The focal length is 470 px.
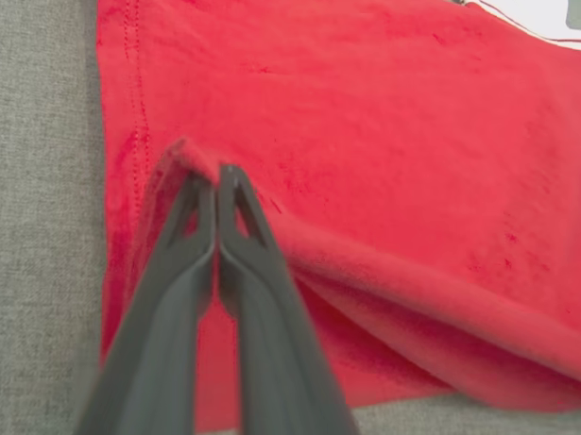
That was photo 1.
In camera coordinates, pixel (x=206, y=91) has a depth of 19.5 cm.
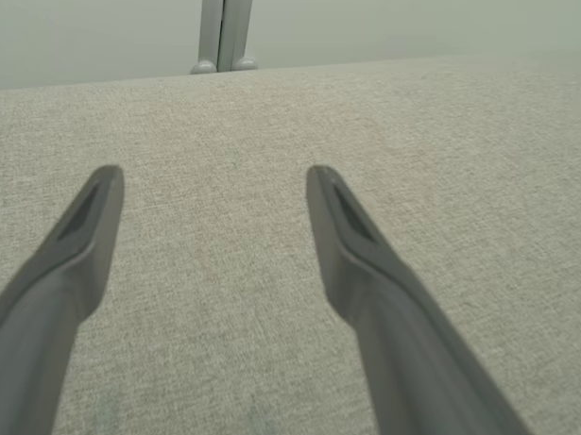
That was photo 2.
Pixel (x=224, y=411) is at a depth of 15.3 cm.
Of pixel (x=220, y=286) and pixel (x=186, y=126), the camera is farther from pixel (x=186, y=126).
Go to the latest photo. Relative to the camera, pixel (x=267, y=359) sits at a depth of 17.0 cm.
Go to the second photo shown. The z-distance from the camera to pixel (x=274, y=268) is 20.0 cm.
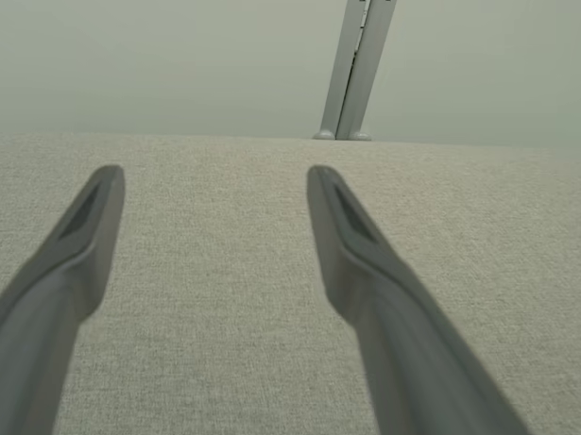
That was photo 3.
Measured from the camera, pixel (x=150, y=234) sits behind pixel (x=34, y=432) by 25.4 cm.
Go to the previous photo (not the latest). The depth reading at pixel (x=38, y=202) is 19.8 cm.
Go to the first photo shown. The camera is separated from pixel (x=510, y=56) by 32.8 cm.
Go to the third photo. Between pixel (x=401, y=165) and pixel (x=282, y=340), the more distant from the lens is pixel (x=401, y=165).
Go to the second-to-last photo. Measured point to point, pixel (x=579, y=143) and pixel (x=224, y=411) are 30.4 cm apart.
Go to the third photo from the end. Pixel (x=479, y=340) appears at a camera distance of 20.1 cm.
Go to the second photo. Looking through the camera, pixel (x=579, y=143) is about 34.1 cm away.
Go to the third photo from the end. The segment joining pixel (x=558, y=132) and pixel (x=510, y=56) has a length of 6.1 cm.
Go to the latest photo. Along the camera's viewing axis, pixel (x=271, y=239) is 33.7 cm out.
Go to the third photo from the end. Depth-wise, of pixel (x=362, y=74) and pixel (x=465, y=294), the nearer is pixel (x=465, y=294).
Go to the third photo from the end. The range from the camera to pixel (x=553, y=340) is 20.1 cm.
